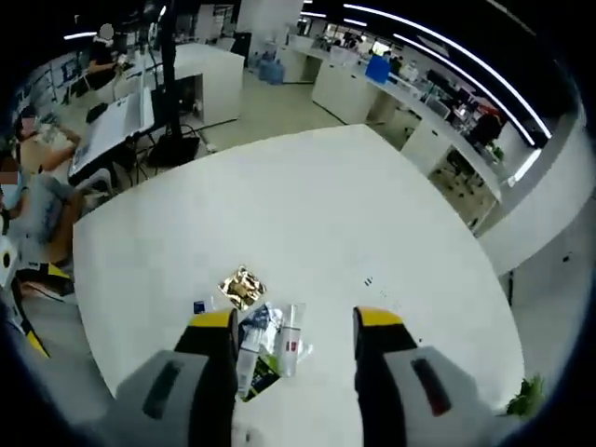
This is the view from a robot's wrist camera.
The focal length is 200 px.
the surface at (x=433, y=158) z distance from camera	1.57m
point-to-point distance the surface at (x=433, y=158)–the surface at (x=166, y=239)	2.19m
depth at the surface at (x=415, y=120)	3.55m
